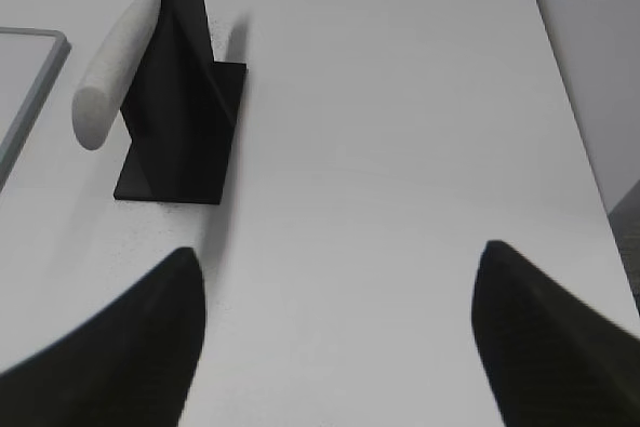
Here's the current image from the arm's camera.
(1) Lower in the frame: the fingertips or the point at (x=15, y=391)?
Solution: The point at (x=15, y=391).
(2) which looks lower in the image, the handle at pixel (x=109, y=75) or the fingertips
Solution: The fingertips.
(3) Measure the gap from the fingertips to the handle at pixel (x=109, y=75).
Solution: Roughly 8.3 in.
